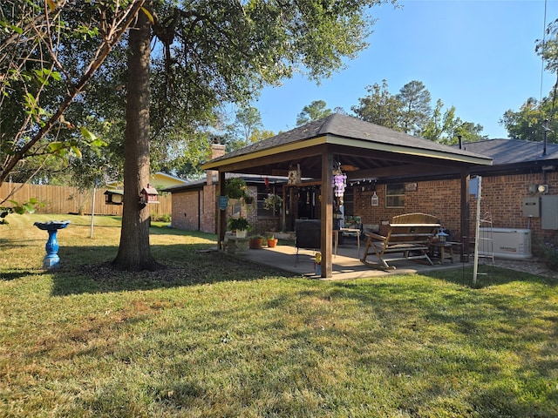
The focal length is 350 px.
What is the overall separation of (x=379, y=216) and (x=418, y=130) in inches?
996

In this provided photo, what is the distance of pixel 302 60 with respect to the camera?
28.3 ft

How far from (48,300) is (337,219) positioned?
7849mm

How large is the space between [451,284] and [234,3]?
261 inches

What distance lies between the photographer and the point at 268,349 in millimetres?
3225

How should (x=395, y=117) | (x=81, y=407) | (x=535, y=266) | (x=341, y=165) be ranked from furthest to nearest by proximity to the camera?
(x=395, y=117), (x=341, y=165), (x=535, y=266), (x=81, y=407)

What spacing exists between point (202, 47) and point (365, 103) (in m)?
26.3

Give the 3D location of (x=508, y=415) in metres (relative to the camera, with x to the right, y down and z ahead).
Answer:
(1.50, 1.35, 2.28)

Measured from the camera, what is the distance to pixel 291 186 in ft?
51.6

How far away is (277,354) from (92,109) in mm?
8319

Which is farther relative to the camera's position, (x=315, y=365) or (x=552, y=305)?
(x=552, y=305)

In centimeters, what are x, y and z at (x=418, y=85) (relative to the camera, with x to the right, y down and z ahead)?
(1682, -1492, 4228)

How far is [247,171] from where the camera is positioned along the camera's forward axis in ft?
34.4

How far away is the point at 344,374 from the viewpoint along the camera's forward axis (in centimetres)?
279

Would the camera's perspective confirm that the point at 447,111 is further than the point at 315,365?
Yes

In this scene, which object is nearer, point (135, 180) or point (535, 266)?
point (135, 180)

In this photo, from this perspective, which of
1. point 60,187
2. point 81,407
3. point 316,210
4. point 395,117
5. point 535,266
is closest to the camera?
point 81,407

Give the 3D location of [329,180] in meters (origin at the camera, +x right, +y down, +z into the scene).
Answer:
(0.89, -0.50, 6.17)

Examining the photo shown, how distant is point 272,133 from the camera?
35688 mm

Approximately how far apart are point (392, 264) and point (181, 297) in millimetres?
5034

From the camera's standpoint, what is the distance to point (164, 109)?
9.52 metres

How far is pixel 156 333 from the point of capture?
3.60 m

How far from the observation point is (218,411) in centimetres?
229
